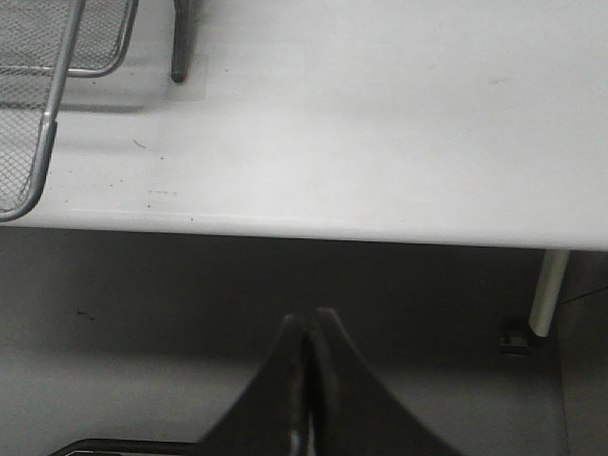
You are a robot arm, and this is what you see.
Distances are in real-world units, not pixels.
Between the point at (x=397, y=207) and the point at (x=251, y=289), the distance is 29 in.
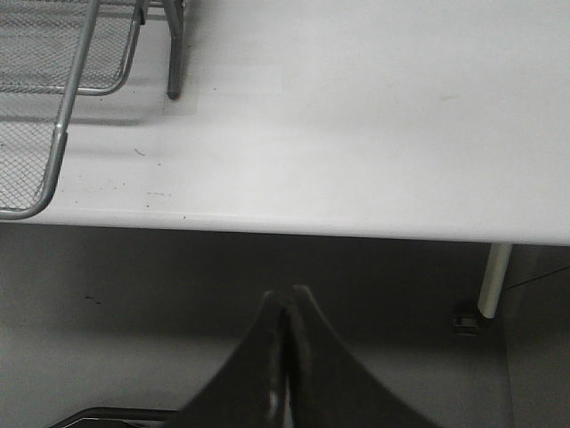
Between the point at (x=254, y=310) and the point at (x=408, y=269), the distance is 15 in.
